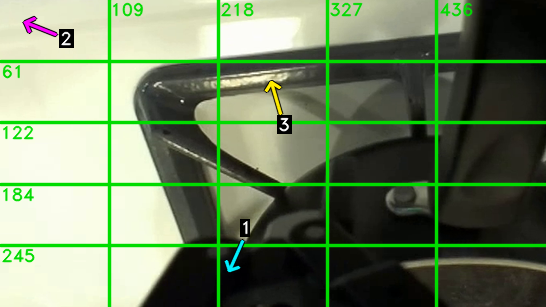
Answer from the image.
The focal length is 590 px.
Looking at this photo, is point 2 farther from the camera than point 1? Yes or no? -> Yes.
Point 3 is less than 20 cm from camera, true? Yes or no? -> No.
